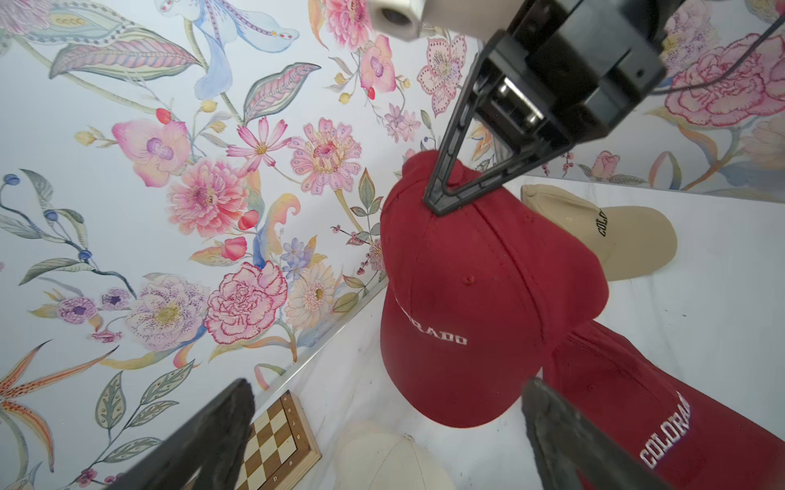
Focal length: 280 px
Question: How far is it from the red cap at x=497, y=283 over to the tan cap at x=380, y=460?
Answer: Around 24.8 cm.

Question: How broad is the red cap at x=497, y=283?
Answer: The red cap at x=497, y=283: about 13.5 cm.

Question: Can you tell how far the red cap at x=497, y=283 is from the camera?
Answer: Depth: 16.3 cm.

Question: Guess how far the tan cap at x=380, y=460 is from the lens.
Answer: It's about 29.5 cm away.

